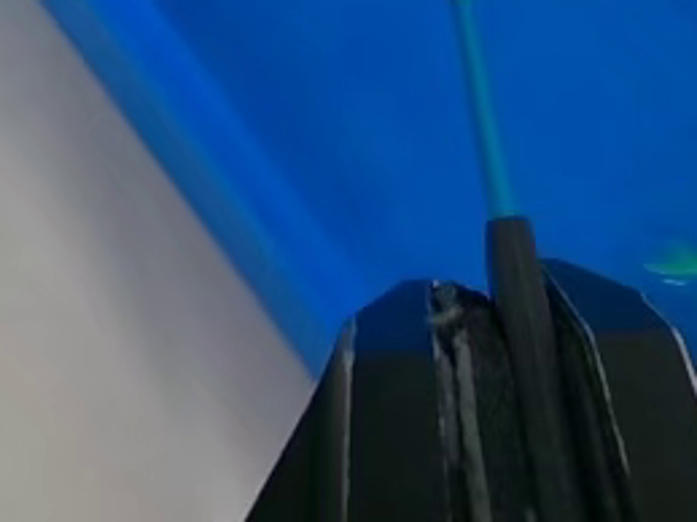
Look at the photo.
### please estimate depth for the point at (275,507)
6.6 cm.

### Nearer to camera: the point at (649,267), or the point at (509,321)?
The point at (509,321).

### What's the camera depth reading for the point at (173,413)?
23.9 cm.

